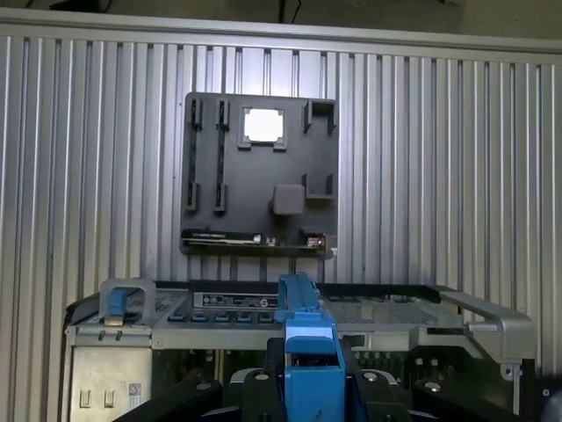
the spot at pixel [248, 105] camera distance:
0.46 meters
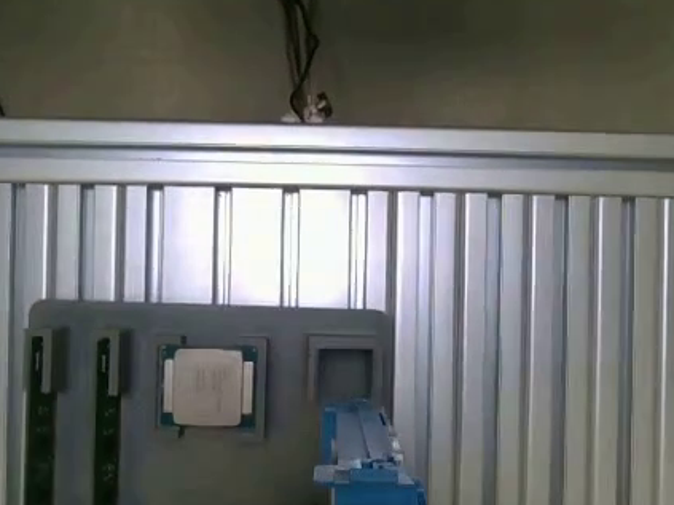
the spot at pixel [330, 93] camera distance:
1.23 meters
